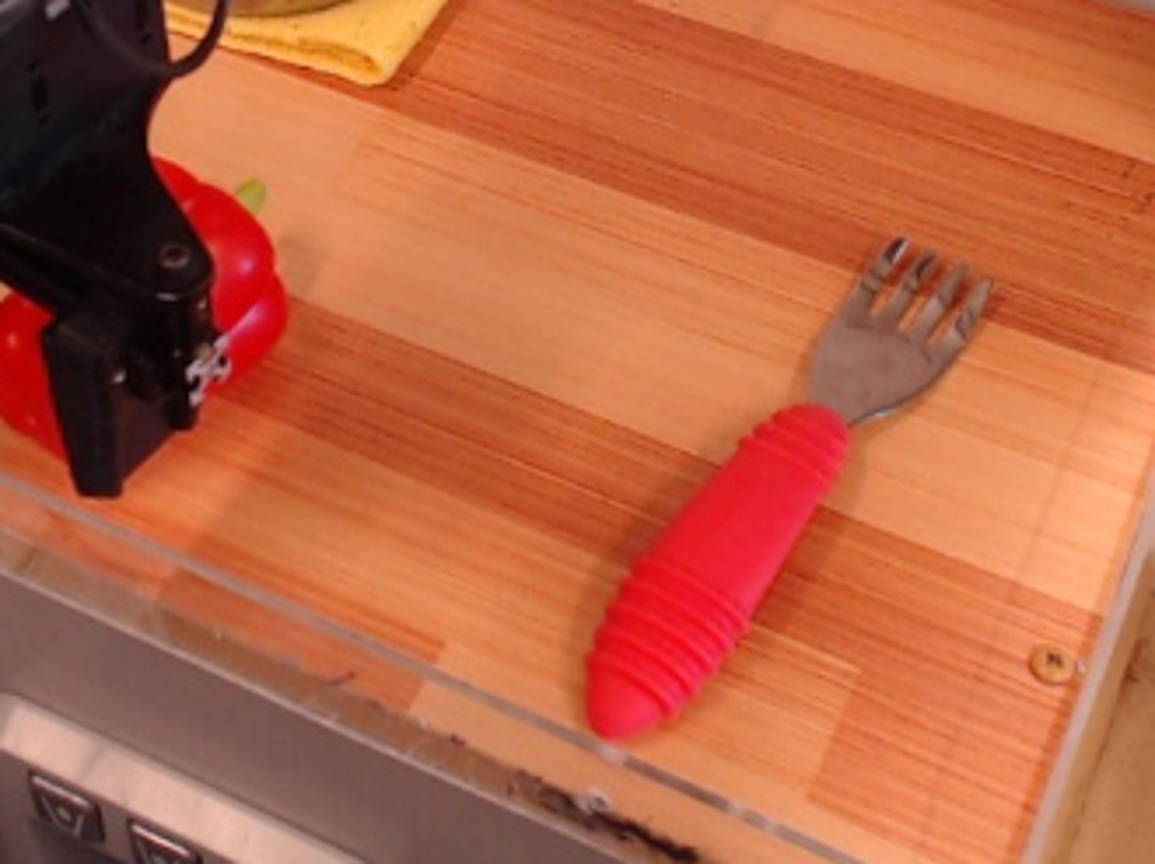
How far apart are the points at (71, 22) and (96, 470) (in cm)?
8.4
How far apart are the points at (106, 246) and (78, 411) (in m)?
0.04
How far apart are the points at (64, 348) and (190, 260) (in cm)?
2.8
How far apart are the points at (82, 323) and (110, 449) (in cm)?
2.8
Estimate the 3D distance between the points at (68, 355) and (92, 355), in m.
0.006
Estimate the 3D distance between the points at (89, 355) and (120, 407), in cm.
1.3
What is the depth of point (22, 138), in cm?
34.6
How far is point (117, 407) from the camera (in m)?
0.35
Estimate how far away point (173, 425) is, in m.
0.39
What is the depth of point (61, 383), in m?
0.36
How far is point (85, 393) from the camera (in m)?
0.35
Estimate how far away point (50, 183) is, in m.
0.35
